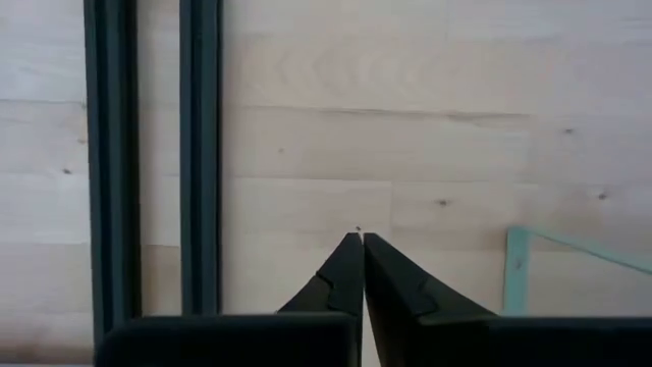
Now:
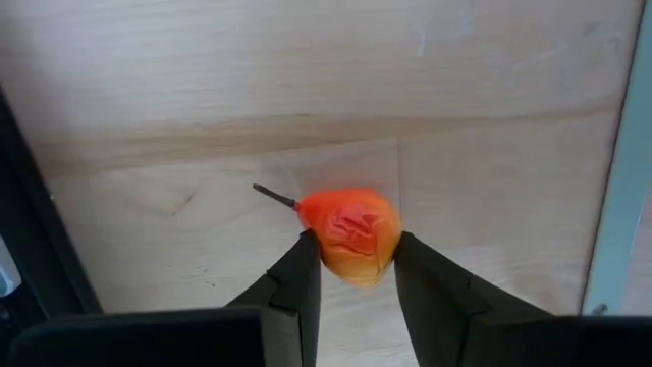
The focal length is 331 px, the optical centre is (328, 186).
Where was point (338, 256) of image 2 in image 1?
out of view
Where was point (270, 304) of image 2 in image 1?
on the gripper
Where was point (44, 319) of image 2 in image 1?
on the gripper
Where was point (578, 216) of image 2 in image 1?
out of view
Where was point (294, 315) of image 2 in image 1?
on the gripper
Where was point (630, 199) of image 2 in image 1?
out of view
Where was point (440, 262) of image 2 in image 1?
on the gripper
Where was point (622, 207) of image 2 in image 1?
out of view
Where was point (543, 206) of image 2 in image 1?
out of view
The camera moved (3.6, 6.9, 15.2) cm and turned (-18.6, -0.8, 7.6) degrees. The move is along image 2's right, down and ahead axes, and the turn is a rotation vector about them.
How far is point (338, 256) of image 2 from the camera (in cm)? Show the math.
Same point in image 1: out of view, so can't triangulate
Depth: about 10.0 cm
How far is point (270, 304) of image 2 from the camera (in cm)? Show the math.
Same point in image 1: it moves with the camera, so can't triangulate
Depth: about 6.2 cm
